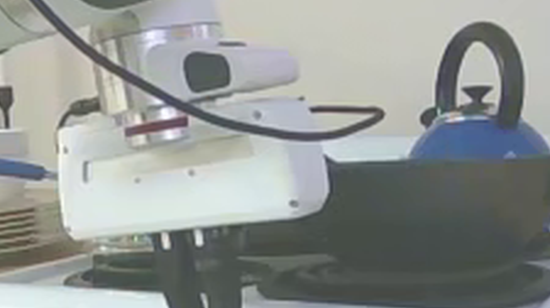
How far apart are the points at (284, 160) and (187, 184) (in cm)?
7.8
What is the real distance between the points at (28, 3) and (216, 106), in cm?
12.4
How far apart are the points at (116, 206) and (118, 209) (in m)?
0.003
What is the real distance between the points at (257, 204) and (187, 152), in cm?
6.2
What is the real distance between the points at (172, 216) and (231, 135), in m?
0.07
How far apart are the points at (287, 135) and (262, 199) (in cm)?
4.2
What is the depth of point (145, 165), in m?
0.63
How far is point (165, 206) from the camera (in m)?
0.62
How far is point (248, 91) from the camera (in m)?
0.57
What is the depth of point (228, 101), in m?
0.57
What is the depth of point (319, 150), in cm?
58.5
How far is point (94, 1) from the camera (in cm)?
51.7
